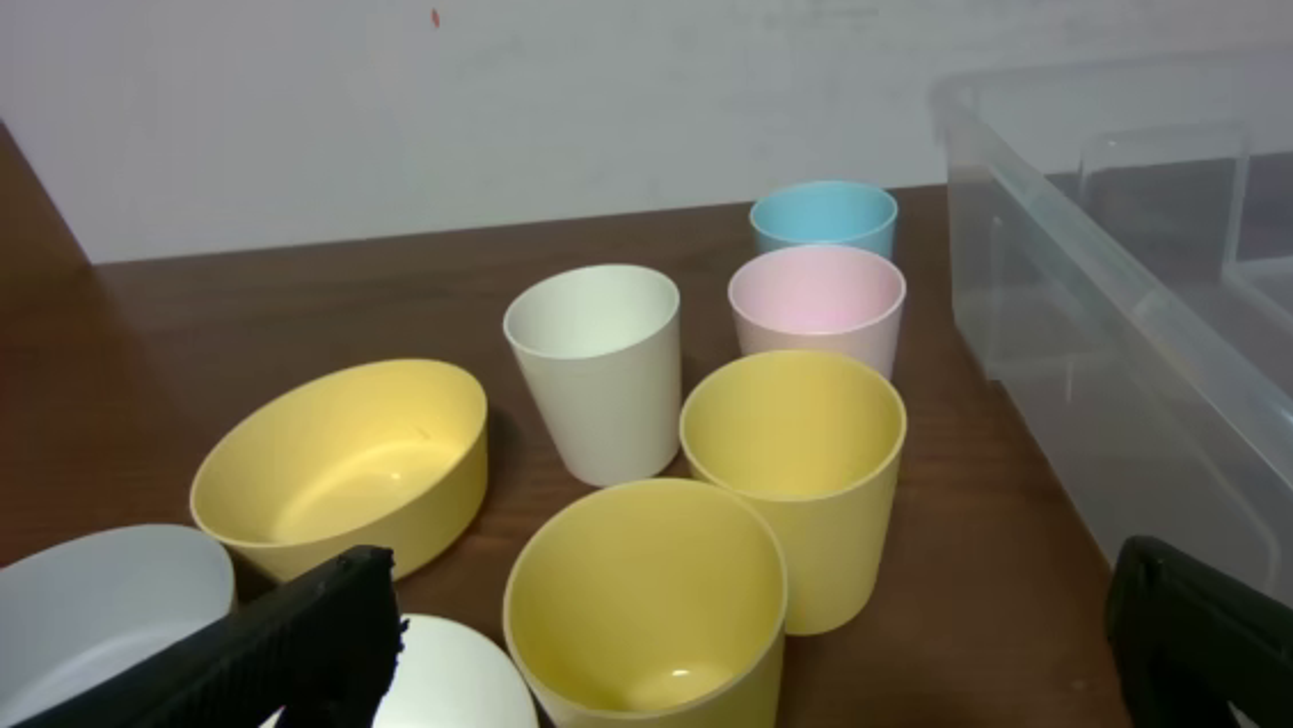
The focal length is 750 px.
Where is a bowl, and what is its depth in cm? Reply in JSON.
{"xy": [348, 468], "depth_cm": 36.9}
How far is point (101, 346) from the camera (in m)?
0.508
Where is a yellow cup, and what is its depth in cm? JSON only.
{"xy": [795, 415], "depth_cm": 29.3}
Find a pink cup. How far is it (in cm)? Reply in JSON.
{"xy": [815, 294], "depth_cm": 35.6}
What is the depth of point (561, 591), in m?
0.223
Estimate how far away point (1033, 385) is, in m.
0.342
